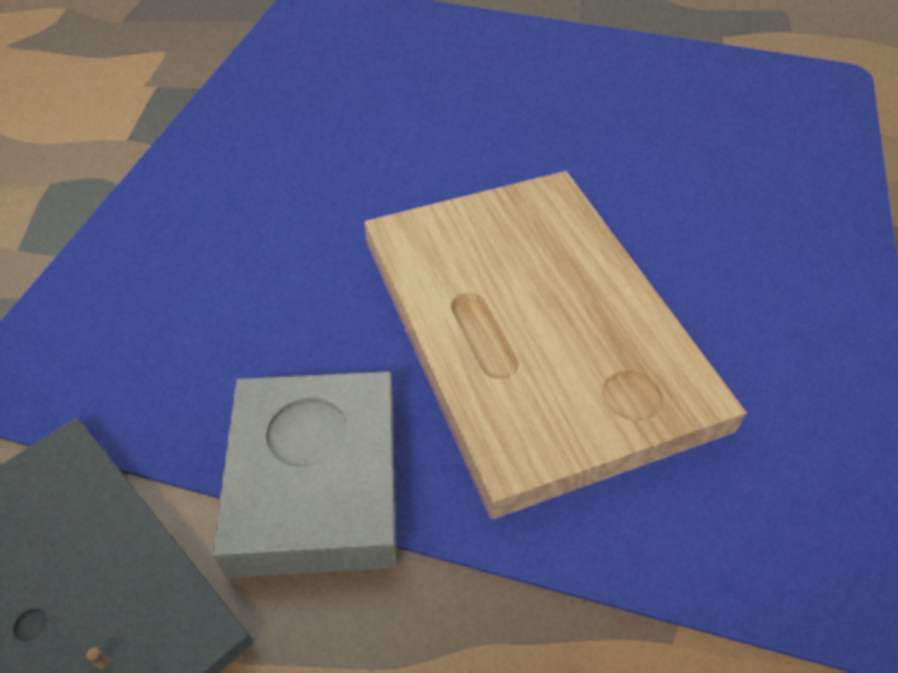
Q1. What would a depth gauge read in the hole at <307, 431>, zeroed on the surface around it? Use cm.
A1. approx. 0.4 cm

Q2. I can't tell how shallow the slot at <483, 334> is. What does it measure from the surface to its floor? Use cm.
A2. approx. 0.9 cm

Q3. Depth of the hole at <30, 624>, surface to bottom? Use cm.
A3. approx. 0.3 cm

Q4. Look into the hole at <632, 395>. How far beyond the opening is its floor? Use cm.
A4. approx. 0.5 cm

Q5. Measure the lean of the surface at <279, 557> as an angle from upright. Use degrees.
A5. approx. 1°

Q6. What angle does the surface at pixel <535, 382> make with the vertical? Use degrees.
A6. approx. 90°

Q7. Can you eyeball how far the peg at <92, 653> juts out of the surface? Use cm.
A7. approx. 1.0 cm

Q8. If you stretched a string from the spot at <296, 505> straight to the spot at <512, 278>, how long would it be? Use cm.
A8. approx. 15.6 cm

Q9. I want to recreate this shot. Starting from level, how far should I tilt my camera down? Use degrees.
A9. approx. 51°

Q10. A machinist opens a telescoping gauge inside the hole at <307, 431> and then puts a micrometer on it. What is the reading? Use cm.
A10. approx. 3.3 cm

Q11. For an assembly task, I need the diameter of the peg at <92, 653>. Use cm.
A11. approx. 0.4 cm

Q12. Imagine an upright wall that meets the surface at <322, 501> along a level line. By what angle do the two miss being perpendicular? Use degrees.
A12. approx. 0°

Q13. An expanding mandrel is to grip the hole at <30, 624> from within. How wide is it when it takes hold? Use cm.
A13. approx. 1.2 cm

